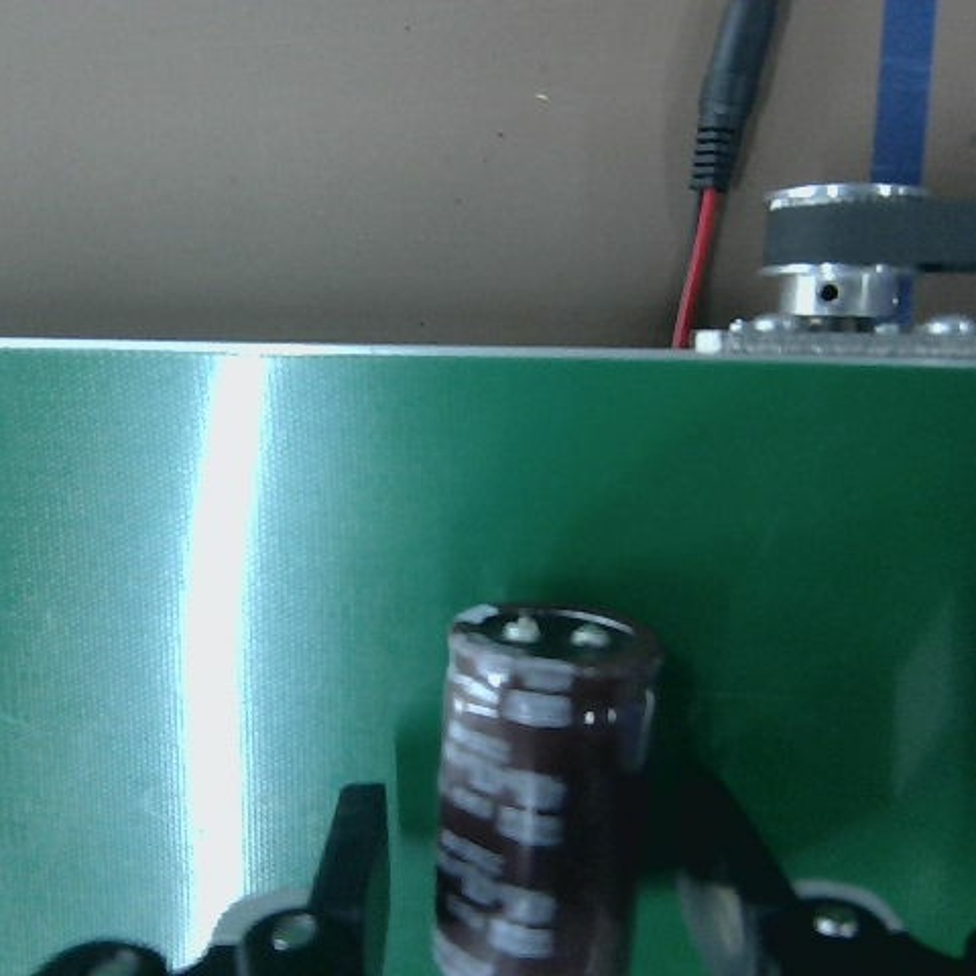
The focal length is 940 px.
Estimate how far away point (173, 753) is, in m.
0.169
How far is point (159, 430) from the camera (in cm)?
16.1
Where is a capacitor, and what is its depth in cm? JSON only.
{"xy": [545, 682], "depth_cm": 12.7}
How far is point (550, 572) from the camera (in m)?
0.153
